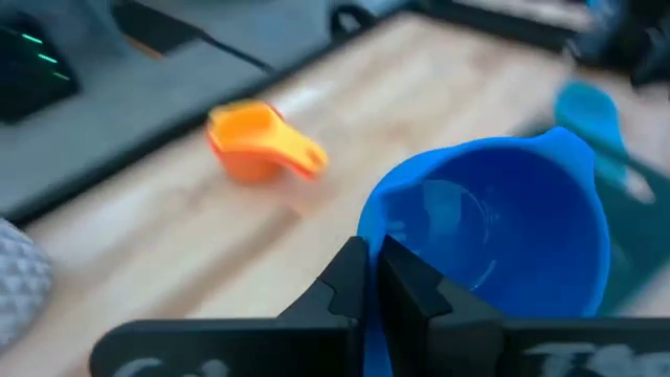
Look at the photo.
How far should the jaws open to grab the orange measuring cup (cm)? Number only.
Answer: 10.2
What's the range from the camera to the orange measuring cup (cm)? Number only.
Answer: 34.4
